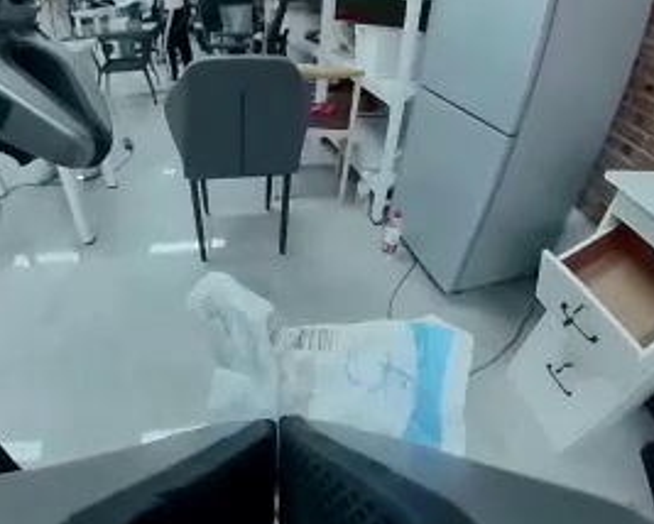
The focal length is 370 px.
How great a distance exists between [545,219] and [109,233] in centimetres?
205.5

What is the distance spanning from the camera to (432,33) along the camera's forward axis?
1.344 meters

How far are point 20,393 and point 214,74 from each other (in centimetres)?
125.6

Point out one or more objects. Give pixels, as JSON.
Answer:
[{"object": "bag", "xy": [356, 363]}]

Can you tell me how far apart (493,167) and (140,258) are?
4.948 ft

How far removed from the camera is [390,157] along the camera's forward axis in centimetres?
180.8

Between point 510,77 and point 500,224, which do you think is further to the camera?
point 500,224

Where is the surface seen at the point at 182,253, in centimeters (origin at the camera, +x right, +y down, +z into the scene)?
(-66.9, -3.4, 163.9)

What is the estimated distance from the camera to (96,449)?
95.2cm

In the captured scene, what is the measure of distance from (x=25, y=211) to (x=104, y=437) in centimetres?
151.6

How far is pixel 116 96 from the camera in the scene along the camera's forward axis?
3205 mm

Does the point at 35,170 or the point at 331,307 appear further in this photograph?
the point at 35,170

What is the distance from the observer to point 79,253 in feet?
5.051

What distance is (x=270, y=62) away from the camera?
38.99 inches

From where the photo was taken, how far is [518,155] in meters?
1.192

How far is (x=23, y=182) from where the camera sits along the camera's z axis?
6.267 feet

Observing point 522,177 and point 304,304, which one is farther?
point 304,304

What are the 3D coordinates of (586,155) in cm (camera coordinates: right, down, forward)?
(107.4, -41.2, 136.2)
